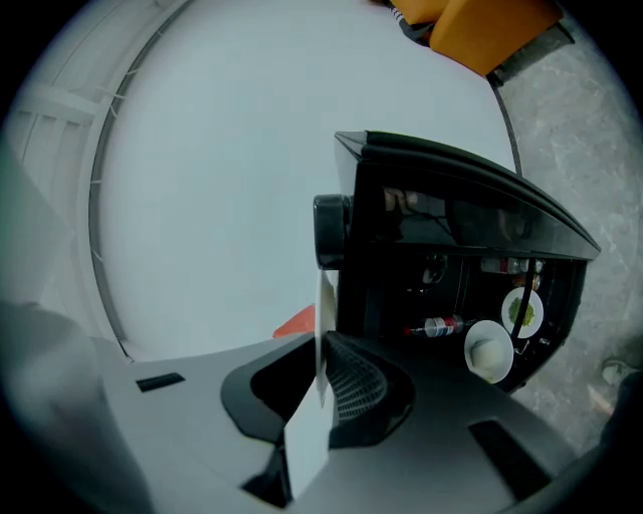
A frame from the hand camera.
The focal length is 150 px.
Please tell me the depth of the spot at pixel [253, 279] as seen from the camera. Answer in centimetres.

48

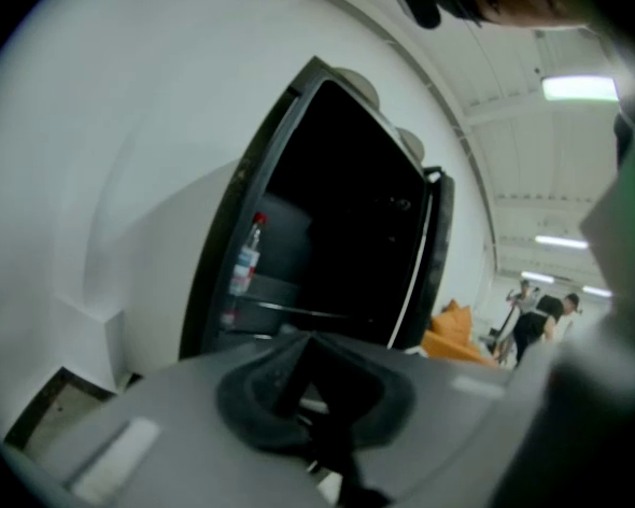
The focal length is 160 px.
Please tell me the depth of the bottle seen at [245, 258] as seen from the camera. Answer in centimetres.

38

